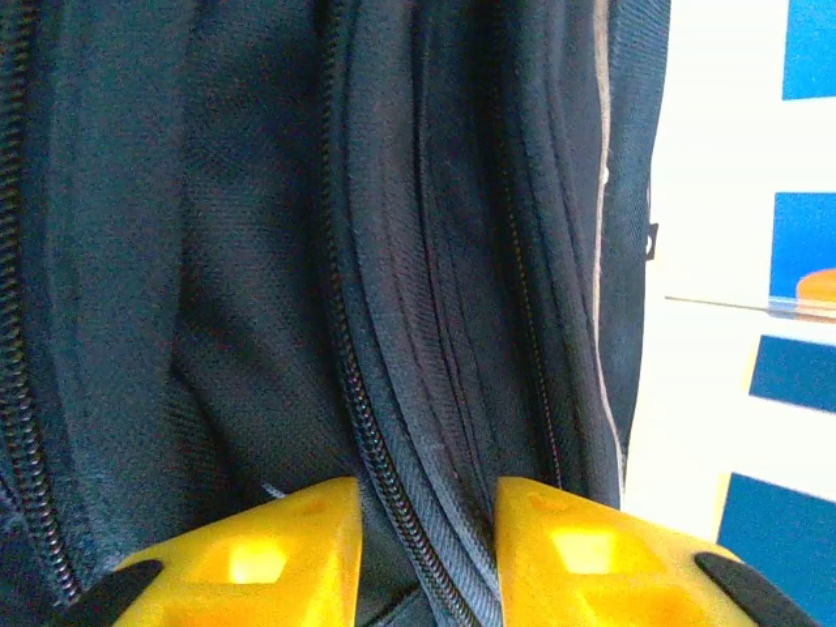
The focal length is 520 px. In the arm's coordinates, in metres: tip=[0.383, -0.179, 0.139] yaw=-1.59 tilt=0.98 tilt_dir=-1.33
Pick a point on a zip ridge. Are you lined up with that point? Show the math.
Zip ridge: pixel (418, 524)
Where the gripper would land, going straight down: (427, 503)
Offset right in the image ≈ -0.005 m
Offset up in the image ≈ -0.001 m
Image right, in the arm's axes = (cos(yaw), sin(yaw)) = (cos(-1.59), sin(-1.59)) = (-0.019, -1.000)
Image up, in the arm's axes = (-sin(yaw), cos(yaw)) = (1.000, -0.019)
Move = offset right × image right + offset up × image up = -0.005 × (-0.019, -1.000) + (-0.001) × (1.000, -0.019) = (-0.001, 0.005) m
Target = tip + move = (0.383, -0.179) + (-0.001, 0.005) = (0.382, -0.174) m
Distance to move = √((-0.001)² + 0.005²) = 0.005 m
Lined up (within 0.02 m)? 0.005 < 0.02, so yes
